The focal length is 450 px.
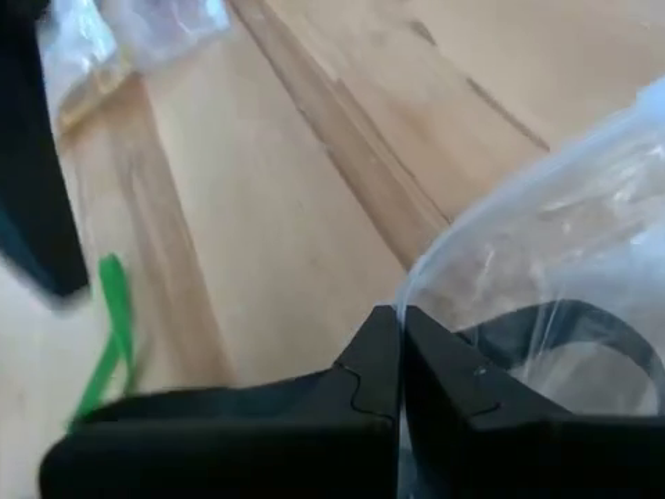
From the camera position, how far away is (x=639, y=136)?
0.12 metres

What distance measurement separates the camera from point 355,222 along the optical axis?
157 millimetres

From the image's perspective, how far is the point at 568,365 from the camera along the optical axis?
10.9 centimetres

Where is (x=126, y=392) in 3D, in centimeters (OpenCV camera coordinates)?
(-7.8, 5.4, 17.4)

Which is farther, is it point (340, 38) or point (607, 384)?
point (340, 38)

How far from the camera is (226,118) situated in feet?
0.73

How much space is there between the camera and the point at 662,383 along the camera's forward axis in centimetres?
9.7

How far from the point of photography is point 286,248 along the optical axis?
0.17 metres

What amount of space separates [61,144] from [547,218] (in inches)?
11.55

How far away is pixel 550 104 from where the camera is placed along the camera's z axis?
0.14m

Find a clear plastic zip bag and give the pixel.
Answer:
(611, 208)

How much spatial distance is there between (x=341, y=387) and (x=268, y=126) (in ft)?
0.52

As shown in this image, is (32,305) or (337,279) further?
(32,305)

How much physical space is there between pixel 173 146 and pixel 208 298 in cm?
9.7

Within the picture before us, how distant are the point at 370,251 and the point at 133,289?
112 mm

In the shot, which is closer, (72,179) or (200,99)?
(200,99)

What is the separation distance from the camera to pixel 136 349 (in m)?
0.18

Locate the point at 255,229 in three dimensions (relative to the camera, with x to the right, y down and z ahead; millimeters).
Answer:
(-30, -8, 180)
